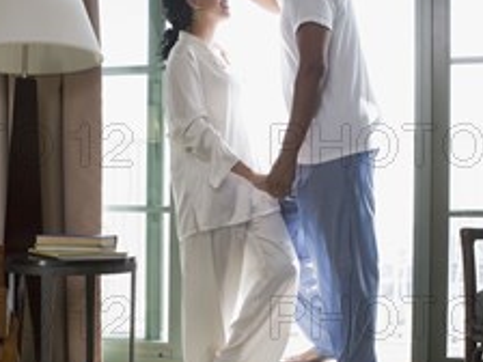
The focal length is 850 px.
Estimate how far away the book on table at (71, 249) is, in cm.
283.0
